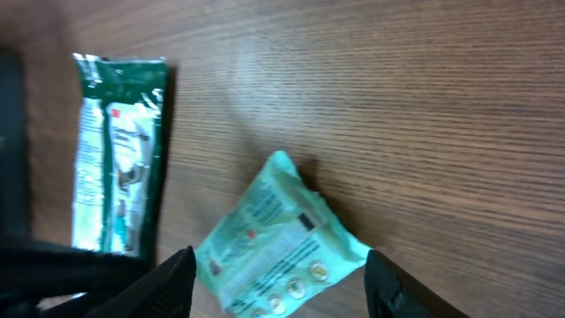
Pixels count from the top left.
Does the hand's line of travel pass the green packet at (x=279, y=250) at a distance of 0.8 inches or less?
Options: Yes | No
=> No
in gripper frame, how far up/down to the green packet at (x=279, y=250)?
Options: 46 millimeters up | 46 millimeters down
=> 46 millimeters down
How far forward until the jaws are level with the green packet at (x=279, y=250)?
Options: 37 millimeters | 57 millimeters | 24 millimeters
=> 57 millimeters
